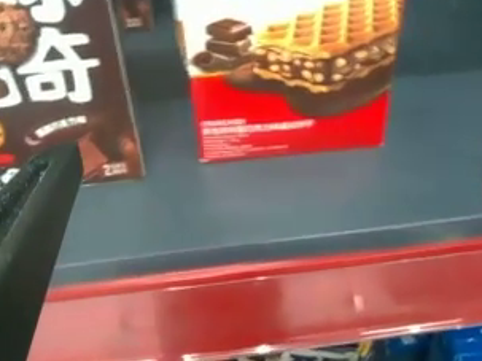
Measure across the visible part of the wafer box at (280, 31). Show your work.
Real span ~ 10.0 cm
Opposite edges: (178, 31), (400, 31)
Apparent span = 400 - 178 = 222 px
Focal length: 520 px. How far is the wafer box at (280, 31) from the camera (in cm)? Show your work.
Depth = focal length * real span / apparent span = 520 * 10.0 / 222 = 23.4 cm
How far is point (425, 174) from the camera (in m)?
0.259
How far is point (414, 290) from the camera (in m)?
0.227
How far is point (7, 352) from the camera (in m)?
0.088
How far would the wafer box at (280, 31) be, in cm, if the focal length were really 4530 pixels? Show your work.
Depth = focal length * real span / apparent span = 4530 * 10.0 / 222 = 204.1 cm
